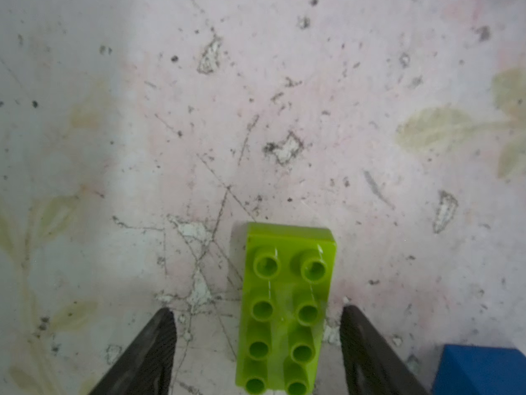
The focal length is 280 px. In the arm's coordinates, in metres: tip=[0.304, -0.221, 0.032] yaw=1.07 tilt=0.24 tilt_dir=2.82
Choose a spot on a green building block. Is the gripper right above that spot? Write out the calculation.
Green building block: pixel (290, 256)
Spot straight below the gripper: (259, 314)
Error right in the picture: about 0.011 m
Error up in the picture: about 0.020 m
Picture right, in the arm's axes = (cos(yaw), sin(yaw)) = (cos(1.07), sin(1.07)) = (0.480, 0.877)
Picture up, in the arm's axes = (-sin(yaw), cos(yaw)) = (-0.877, 0.480)
Move = error right * picture right + error up * picture up = 0.011 * (0.480, 0.877) + 0.020 * (-0.877, 0.480) = (-0.012, 0.019) m
Goal = tip + move = (0.304, -0.221) + (-0.012, 0.019) = (0.292, -0.202) m
Length of the move = sqrt((-0.012)^2 + 0.019^2) = 0.022 m
Lined up (within 0.02 m)? 0.022 >= 0.02, so no
